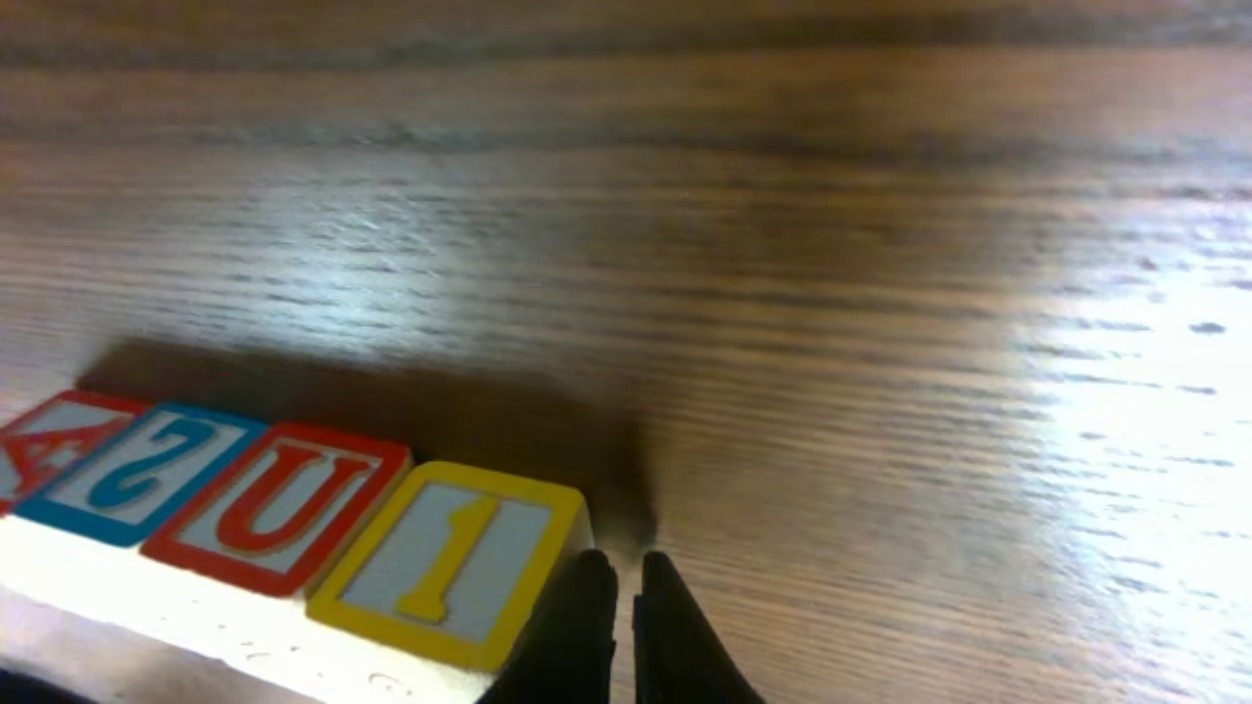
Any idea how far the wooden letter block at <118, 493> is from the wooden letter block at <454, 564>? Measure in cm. Around 6.0 cm, point to point.
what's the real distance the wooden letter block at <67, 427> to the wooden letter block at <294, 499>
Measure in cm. Approximately 5.7 cm.
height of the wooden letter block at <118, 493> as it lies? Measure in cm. I'd say 2.9 cm.
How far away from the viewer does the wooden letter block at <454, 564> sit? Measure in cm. Its depth is about 8.6 cm.
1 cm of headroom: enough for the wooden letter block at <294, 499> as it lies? no
